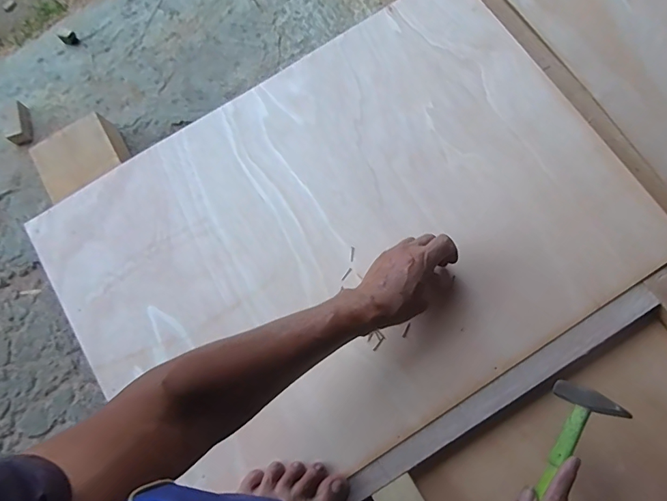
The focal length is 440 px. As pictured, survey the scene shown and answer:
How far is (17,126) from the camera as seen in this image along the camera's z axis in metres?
0.855

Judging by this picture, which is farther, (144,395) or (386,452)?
(386,452)

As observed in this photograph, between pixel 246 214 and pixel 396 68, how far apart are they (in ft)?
0.990

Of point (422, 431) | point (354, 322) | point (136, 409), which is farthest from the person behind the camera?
point (422, 431)

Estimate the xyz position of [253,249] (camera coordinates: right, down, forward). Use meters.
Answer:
(-0.104, 0.002, 0.621)

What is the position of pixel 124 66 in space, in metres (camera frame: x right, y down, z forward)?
(-0.369, -0.325, 0.893)

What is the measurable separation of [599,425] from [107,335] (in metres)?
0.655

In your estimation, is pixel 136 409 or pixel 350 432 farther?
pixel 350 432

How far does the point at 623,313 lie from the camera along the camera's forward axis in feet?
1.652

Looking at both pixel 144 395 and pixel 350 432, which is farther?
pixel 350 432

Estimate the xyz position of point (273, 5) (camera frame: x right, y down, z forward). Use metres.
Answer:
(-0.101, -0.440, 0.880)

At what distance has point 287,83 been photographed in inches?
27.46

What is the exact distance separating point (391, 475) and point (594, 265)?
0.363m

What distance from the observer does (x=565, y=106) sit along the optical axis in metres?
0.599

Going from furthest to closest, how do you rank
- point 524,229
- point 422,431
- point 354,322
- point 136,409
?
point 524,229 > point 422,431 > point 354,322 > point 136,409

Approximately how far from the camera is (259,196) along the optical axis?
63.5cm

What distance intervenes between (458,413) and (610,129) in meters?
0.461

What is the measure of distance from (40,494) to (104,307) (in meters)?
0.451

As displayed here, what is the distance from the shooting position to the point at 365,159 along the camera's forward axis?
63.7 centimetres

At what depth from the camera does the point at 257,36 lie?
2.829 feet

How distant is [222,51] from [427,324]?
2.053 ft

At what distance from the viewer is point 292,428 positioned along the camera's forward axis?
53.5 cm

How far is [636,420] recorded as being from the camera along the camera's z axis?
19.20 inches
